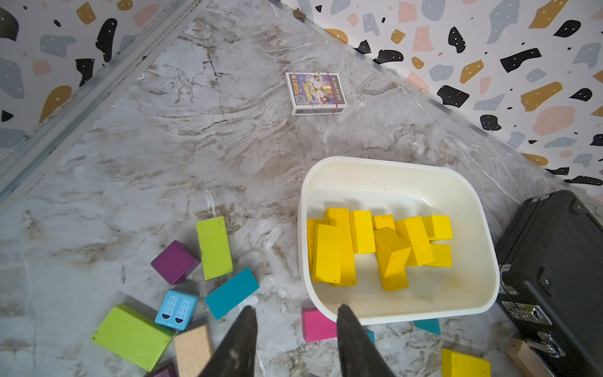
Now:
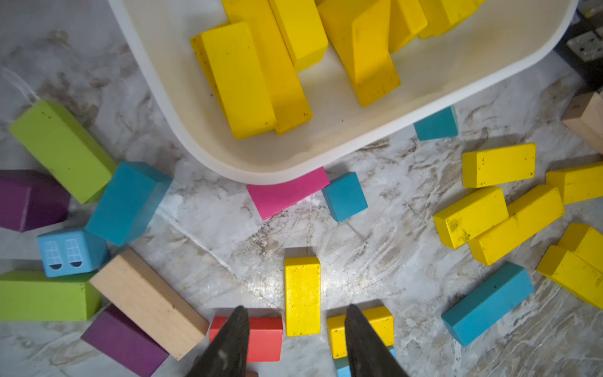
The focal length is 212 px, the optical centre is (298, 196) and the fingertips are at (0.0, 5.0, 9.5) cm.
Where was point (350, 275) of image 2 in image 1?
out of view
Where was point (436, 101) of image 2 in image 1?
[430, 312]
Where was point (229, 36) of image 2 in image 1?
[331, 231]
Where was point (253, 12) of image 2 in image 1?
[342, 223]
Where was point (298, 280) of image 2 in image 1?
out of view
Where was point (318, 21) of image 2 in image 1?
[373, 240]
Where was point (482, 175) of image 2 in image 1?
[455, 371]
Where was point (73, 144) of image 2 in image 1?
[223, 244]
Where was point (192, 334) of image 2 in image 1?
out of view
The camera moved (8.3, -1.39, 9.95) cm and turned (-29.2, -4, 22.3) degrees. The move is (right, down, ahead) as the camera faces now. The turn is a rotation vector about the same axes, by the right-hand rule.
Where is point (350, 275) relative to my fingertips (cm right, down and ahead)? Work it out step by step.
Same point in image 1: out of view, so can't triangulate
Depth ≈ 19.5 cm
Right of the camera ≈ 4.9 cm
Down from the camera ≈ 6.8 cm
From the fingertips = (right, down, depth) − fingertips = (4.9, 6.8, 19.5) − (0.0, 5.0, 9.5) = (4.9, 1.8, 10.0) cm
Would closing now pinch that exact spot? no
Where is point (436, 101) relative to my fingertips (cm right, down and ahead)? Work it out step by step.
Same point in image 1: (430, 312)
Lens distortion: small, but non-square pixels can throw off triangulation
Depth ≈ 11.7 cm
Right of the camera ≈ 7.7 cm
Down from the camera ≈ -4.9 cm
From the fingertips = (right, down, depth) − fingertips = (7.7, -4.9, 11.7) − (0.0, 5.0, 9.5) = (7.7, -9.9, 2.2) cm
Would closing now pinch that exact spot? no
